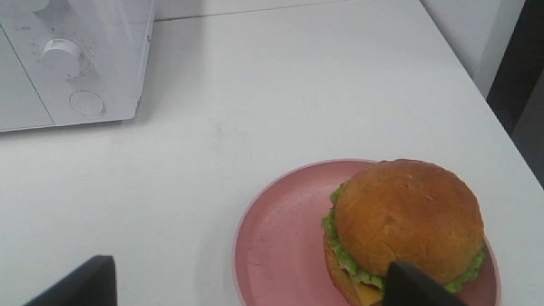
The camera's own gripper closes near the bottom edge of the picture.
**Question:** Distance and direction, both horizontal and vertical, from the gripper's aim to the microwave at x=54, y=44?
**Answer:** The end effector points straight at the microwave after shifting 18.4 centimeters to the left and 2.9 centimeters up.

**Question:** Relative to the gripper, how far over to the left or right is the pink plate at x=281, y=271?
**Answer:** The sideways correction needed to align the end effector with the pink plate is 2.8 centimeters to the right.

**Question:** Are my fingertips within 10 centimeters of the burger? Return a boolean.
**Answer:** false

**Question:** How far ahead of your fingertips is the microwave, counting only the way the gripper faces?
**Answer:** The remaining forward travel before the fingers are even with the microwave is 35.7 centimeters.

**Question:** 50 centimeters forward along the gripper axis — would that still leave it short of the pink plate? Return a boolean.
**Answer:** false

